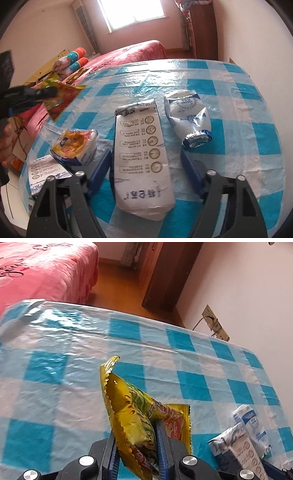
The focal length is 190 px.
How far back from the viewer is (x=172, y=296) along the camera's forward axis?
1623 millimetres

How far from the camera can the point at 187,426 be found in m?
0.129

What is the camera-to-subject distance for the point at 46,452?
0.519 feet

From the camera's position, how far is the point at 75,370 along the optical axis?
24.3 centimetres

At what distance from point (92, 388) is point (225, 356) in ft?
0.991

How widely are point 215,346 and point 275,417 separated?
21.0 centimetres

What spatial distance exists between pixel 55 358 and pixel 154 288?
1.450 metres

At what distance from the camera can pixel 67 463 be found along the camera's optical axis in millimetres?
159

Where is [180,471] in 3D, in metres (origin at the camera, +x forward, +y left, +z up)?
(0.071, -0.015, -0.047)

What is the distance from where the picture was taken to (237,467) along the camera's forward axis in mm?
189

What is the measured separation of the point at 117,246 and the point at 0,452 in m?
2.588

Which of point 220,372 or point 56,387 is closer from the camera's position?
point 56,387

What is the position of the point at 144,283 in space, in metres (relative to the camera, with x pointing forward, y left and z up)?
(1.637, 0.008, 0.716)

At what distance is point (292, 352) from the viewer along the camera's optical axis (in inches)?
21.54

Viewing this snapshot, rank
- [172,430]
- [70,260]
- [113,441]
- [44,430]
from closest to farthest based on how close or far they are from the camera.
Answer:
[113,441], [172,430], [44,430], [70,260]

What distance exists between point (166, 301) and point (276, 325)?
1151 mm

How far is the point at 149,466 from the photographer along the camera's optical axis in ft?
0.285

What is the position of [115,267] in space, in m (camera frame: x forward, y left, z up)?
(2.228, 0.396, 1.244)

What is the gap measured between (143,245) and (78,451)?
231.6cm

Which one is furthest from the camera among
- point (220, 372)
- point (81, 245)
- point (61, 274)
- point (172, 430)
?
point (81, 245)

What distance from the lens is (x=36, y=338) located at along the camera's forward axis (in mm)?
258

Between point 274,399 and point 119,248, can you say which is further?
point 119,248

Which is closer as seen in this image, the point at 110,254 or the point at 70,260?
the point at 70,260
